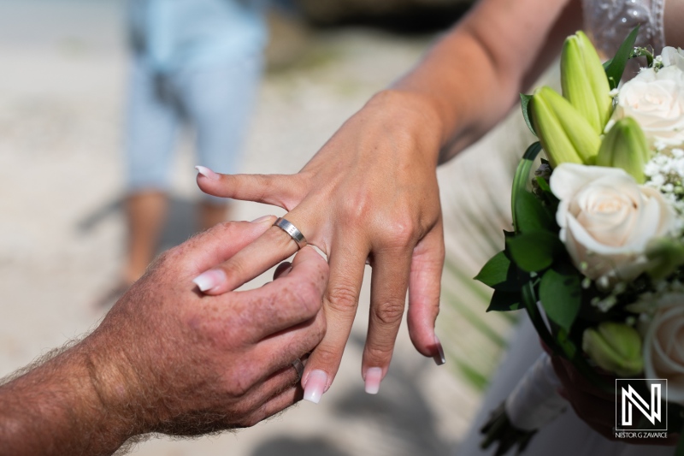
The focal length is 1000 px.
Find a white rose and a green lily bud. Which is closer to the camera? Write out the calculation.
White rose: at (607, 219), depth ≈ 50.4 cm
Green lily bud: at (586, 81), depth ≈ 56.3 cm
Depths: 50.4 < 56.3
Closer to the camera: white rose
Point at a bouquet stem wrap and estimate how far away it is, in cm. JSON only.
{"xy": [536, 397], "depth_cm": 71.8}
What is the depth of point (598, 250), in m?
0.506
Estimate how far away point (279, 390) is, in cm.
62.7
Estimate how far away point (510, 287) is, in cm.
58.0
